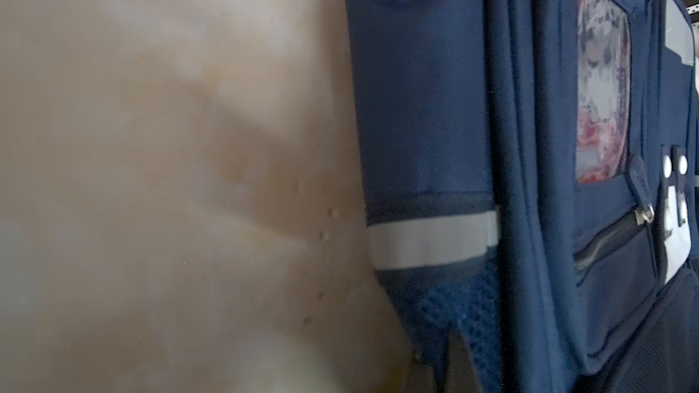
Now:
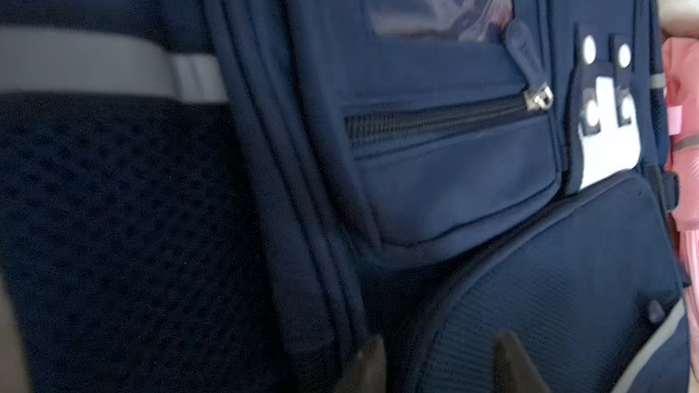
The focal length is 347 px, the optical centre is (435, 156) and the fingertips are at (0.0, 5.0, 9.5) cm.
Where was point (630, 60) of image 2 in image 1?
[686, 168]
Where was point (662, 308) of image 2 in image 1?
out of view
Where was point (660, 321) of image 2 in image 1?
out of view
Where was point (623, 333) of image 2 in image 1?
out of view
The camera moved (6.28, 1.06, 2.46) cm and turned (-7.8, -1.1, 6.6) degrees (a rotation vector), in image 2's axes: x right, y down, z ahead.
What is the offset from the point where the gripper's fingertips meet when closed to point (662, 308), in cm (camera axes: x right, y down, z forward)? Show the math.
Match in image 1: out of view, so can't triangulate
Depth: about 21.5 cm
Right of the camera: about 14.1 cm
Down from the camera: about 8.9 cm
From the fingertips = (right, down, depth) - fingertips = (14.1, 8.9, 21.5) - (0.0, 5.0, 9.5) = (14.1, 3.9, 12.0) cm
Would closing now pinch that exact spot? no
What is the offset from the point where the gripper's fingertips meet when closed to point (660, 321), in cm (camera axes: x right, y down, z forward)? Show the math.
Match in image 1: out of view, so can't triangulate
Depth: about 20.8 cm
Right of the camera: about 13.5 cm
Down from the camera: about 9.3 cm
From the fingertips = (right, down, depth) - fingertips = (13.5, 9.3, 20.8) - (0.0, 5.0, 9.5) = (13.5, 4.3, 11.3) cm
Would closing now pinch that exact spot? no
